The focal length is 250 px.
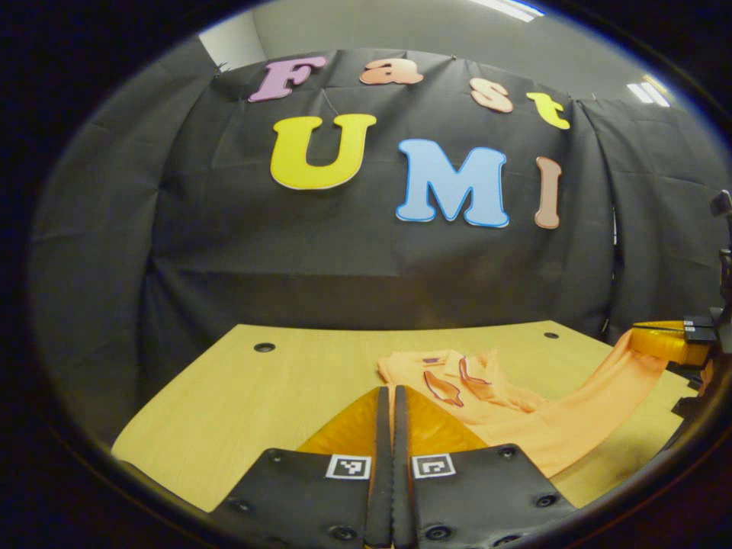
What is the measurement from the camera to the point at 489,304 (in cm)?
76.1

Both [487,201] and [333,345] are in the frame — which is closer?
[333,345]

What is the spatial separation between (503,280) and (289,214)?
2.499ft

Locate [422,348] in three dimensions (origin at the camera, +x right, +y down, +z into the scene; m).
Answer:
(0.151, 0.229, 0.618)

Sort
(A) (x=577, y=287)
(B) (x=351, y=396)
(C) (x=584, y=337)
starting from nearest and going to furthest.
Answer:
(B) (x=351, y=396) → (C) (x=584, y=337) → (A) (x=577, y=287)

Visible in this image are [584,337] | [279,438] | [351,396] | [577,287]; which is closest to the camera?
[279,438]

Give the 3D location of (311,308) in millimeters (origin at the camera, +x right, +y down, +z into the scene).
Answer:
(-178, 124, 770)

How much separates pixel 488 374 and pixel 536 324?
1.674 ft

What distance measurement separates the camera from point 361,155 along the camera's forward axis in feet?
2.360

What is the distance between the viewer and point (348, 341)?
26.21 inches

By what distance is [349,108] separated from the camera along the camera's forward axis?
0.709 m

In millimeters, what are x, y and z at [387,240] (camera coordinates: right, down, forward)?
(67, -120, 748)

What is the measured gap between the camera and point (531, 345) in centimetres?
57.6

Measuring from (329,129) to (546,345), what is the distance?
108.4cm

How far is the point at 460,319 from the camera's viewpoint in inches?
30.36

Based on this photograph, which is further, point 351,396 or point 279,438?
point 351,396

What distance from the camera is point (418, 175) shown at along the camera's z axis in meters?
0.711

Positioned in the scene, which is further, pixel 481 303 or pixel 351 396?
pixel 481 303

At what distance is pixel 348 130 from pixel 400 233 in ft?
1.514

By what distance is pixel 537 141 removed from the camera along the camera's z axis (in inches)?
25.36

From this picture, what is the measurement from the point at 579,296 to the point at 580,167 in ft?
2.159

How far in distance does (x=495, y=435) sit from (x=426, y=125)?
0.959 m

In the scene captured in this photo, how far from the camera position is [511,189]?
0.692 meters
